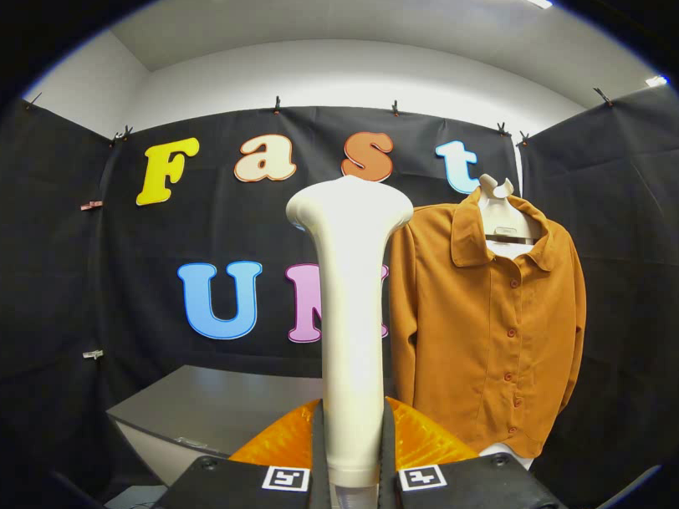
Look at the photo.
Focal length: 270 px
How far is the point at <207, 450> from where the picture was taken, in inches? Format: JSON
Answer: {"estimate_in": 10.1}
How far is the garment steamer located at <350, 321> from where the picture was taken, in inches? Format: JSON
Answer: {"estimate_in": 4.9}
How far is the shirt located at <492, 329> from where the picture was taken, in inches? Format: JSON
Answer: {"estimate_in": 15.5}
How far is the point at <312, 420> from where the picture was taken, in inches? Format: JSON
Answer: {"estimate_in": 4.0}
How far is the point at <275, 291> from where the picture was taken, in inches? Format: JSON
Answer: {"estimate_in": 36.1}
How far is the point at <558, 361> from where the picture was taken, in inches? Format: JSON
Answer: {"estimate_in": 14.7}
